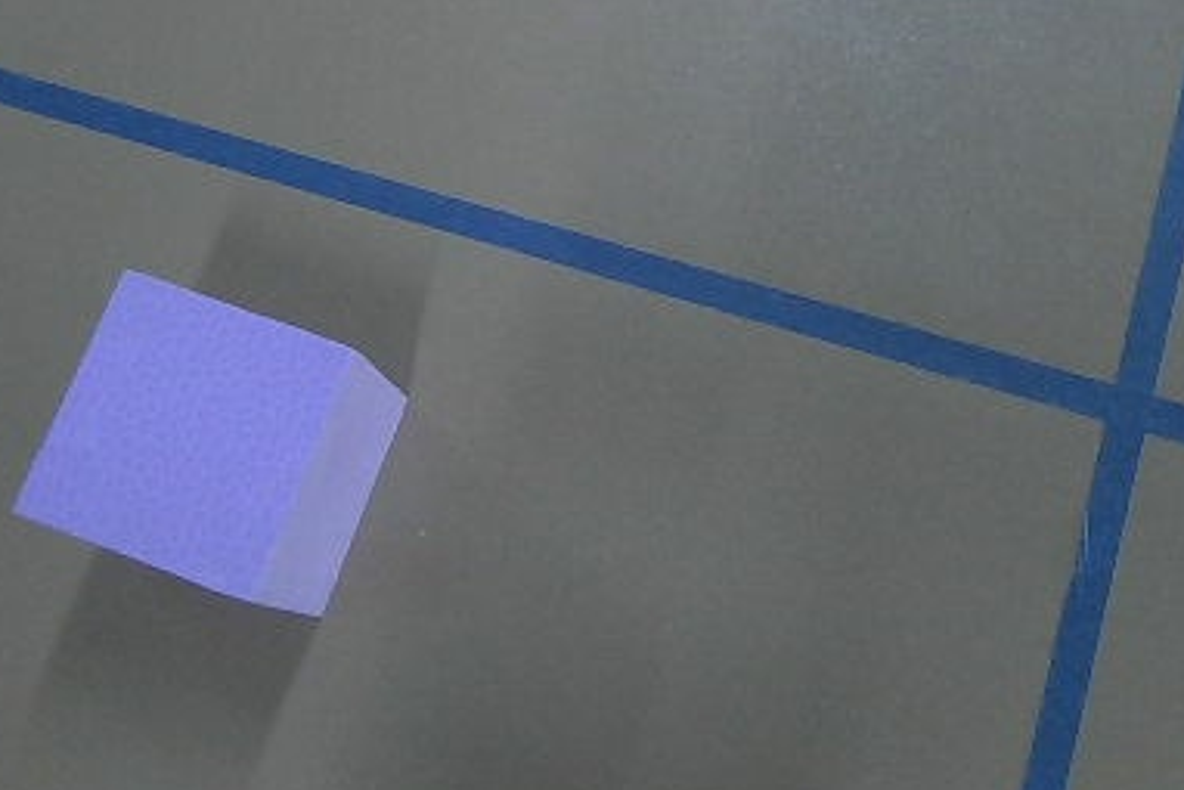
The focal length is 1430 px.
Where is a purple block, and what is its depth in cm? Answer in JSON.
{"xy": [212, 441], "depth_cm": 32.5}
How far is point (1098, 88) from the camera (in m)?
0.398
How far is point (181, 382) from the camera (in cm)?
33.0
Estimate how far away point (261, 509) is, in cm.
32.0
